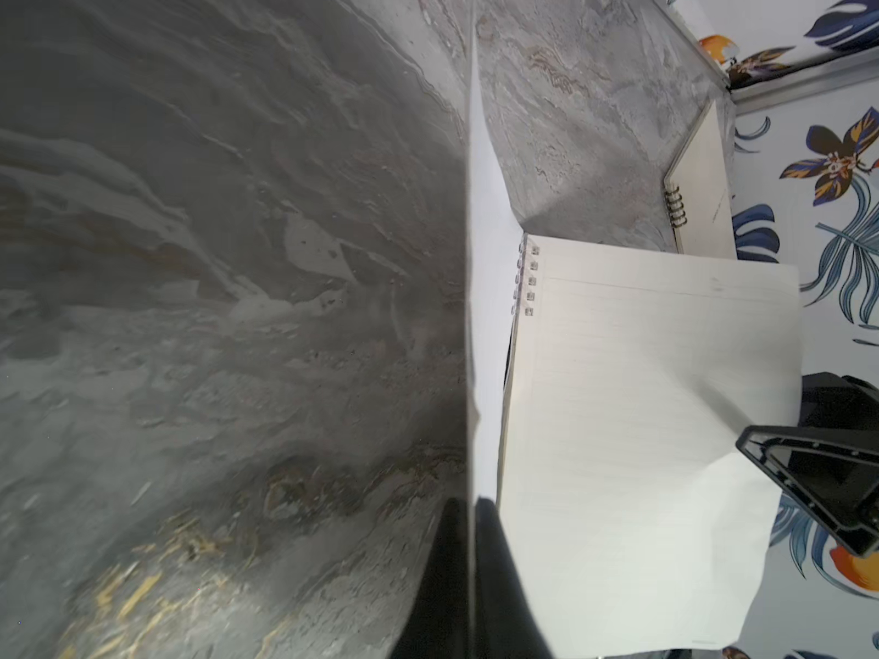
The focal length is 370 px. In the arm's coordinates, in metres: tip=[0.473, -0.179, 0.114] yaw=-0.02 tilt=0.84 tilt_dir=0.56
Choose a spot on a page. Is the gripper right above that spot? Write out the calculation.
Page: at (658, 341)
Going straight down, the gripper lands at: (325, 422)
Offset right in the picture ≈ 0.177 m
Offset up in the picture ≈ 0.027 m
Picture right, in the arm's axes = (cos(yaw), sin(yaw)) = (cos(-0.02), sin(-0.02)) = (1.000, -0.020)
Picture up, in the arm's axes = (-sin(yaw), cos(yaw)) = (0.020, 1.000)
Move = offset right * picture right + offset up * picture up = 0.177 * (1.000, -0.020) + 0.027 * (0.020, 1.000) = (0.178, 0.023) m
New position = tip + move = (0.473, -0.179) + (0.178, 0.023) = (0.651, -0.156) m
Distance to move = sqrt(0.178^2 + 0.023^2) = 0.179 m
Lined up (within 0.02 m)? 0.179 >= 0.02, so no
